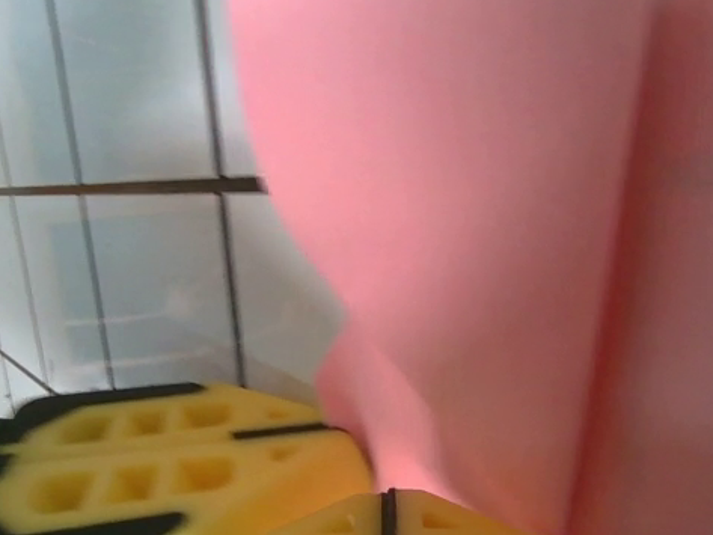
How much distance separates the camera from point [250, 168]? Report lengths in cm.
~13.4cm.

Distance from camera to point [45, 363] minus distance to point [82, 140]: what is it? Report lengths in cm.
~9.4cm.

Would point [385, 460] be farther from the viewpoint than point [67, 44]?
No.

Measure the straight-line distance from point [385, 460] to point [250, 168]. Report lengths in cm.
~6.9cm.

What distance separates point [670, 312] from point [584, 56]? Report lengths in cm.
~3.4cm.

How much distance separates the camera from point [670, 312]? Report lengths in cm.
~7.1cm.

